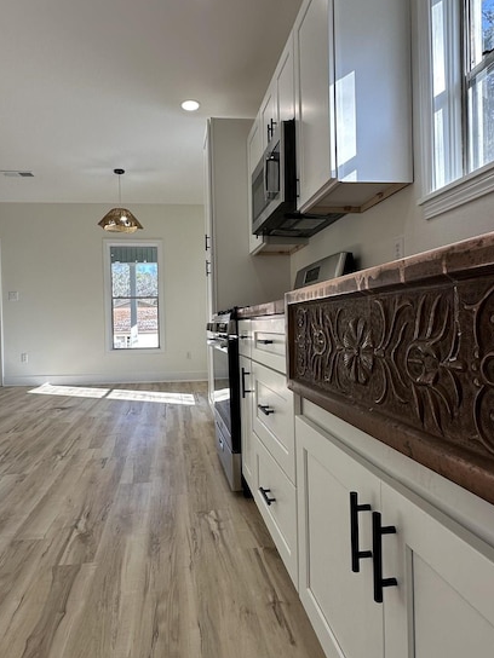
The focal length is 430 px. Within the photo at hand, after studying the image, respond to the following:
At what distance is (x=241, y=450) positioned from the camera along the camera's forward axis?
2122mm

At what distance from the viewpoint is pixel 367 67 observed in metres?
1.53

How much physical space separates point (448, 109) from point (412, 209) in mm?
323

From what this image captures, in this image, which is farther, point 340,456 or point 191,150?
point 191,150

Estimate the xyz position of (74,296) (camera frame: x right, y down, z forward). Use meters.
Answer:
(-2.53, -0.46, 6.11)

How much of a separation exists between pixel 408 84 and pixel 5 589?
2.19m

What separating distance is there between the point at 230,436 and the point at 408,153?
4.81 feet

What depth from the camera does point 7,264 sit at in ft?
19.4

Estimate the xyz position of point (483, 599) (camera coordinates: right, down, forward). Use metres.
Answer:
(0.24, 0.27, 0.45)

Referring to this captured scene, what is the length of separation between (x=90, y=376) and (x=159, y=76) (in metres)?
4.27

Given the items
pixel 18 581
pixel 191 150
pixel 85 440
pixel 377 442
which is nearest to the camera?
pixel 377 442

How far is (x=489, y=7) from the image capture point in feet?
4.55

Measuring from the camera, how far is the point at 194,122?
3.93 meters

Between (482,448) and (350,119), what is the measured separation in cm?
137

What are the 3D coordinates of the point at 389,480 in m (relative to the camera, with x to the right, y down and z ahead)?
(0.21, 0.23, 0.65)

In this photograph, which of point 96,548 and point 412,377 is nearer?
point 412,377

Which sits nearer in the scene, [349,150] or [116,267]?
[349,150]

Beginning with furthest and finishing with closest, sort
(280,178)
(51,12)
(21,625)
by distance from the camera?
(51,12), (280,178), (21,625)

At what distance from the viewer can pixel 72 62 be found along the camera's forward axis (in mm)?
2957

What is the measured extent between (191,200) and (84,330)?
97.3 inches

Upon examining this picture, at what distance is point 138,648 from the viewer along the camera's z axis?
3.67 ft

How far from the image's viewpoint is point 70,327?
20.0 feet

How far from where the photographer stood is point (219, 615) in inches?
49.4
